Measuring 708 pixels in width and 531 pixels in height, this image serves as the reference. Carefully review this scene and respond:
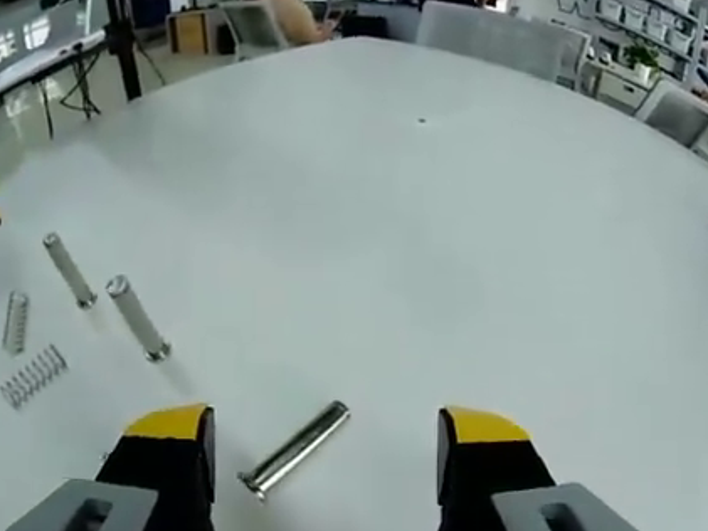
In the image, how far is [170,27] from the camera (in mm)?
3859

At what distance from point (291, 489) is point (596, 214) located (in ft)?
1.18

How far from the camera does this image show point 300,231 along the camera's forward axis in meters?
0.26

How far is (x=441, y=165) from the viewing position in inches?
13.51

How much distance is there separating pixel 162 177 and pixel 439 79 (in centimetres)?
54.4

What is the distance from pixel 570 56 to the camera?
1.96 m

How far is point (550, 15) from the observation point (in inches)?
142.50

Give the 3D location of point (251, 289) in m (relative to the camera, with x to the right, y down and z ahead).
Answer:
(-0.063, 0.015, 0.213)

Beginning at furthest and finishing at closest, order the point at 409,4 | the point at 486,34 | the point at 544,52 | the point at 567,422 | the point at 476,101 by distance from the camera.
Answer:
the point at 409,4 → the point at 486,34 → the point at 544,52 → the point at 476,101 → the point at 567,422

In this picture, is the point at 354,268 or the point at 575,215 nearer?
the point at 354,268

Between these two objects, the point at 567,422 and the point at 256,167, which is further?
the point at 256,167

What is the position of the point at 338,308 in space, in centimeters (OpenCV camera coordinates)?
(-0.9, 2.5, 20.8)

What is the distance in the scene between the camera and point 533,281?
0.23m

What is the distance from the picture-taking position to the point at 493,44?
0.86 m

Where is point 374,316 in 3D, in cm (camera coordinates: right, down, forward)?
(1.2, 3.0, 20.4)

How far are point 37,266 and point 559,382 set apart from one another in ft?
1.28

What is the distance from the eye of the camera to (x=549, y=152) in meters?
0.40

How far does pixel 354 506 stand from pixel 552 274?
0.676 feet

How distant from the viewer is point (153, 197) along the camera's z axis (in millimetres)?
284

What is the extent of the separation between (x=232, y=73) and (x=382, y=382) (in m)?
0.68

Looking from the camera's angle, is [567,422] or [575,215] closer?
[567,422]

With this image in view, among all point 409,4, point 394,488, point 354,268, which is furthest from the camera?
point 409,4

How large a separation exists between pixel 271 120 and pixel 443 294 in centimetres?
32.2
